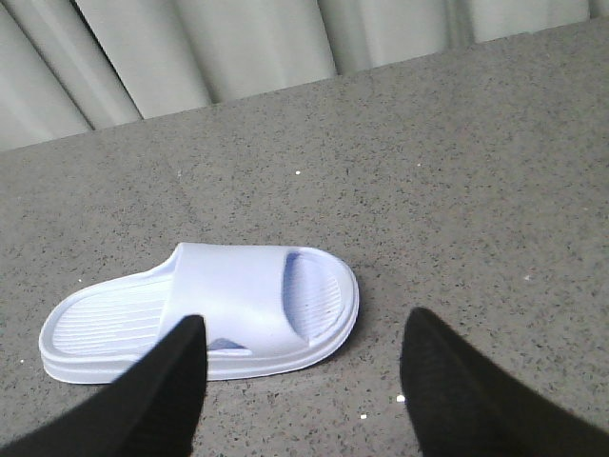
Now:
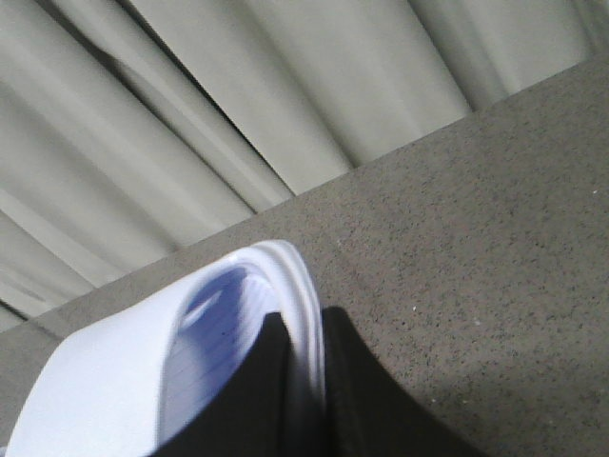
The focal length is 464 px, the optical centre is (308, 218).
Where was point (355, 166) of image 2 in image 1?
[214, 101]
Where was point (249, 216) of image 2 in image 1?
[85, 131]
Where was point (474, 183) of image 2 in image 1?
[322, 139]
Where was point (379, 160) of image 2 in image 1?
[239, 101]
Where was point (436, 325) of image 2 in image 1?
hidden
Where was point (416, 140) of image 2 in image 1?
[280, 90]
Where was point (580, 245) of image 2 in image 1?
[396, 207]
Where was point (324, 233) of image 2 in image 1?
[166, 162]
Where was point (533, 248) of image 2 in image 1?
[357, 204]
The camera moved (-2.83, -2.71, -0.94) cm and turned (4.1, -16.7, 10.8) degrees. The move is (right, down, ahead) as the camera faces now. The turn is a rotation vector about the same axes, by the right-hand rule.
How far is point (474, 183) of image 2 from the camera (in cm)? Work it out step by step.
In image 1: (322, 139)
Lens distortion: small
Corrected for the turn = (322, 139) rotated by (-4.1, 16.7, -10.8) degrees = (448, 155)
Disparity in y = 155 - 183 = -28 px
Pixels from centre = 155 - 218 = -63 px
Depth = (focal length * move down - pixels from centre * move ahead) / disparity = (464 * (-2.71) - (-63) * (-0.94)) / (-28) = (-1257.44 - 59.22) / (-28) = -1316.66 / (-28) = 47.0 cm
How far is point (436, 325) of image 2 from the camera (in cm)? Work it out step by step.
In image 1: hidden, so can't triangulate
Depth ~ 38.5 cm
